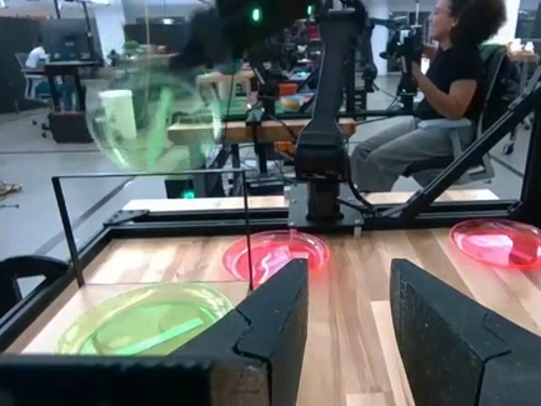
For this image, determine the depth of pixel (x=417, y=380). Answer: Along the camera's viewing axis, pixel (x=417, y=380) is 3.2 inches out.
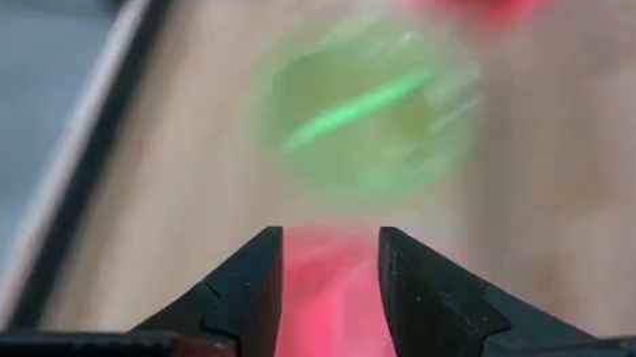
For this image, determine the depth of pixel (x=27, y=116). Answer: Along the camera's viewing axis, pixel (x=27, y=116) is 51.4 inches out.
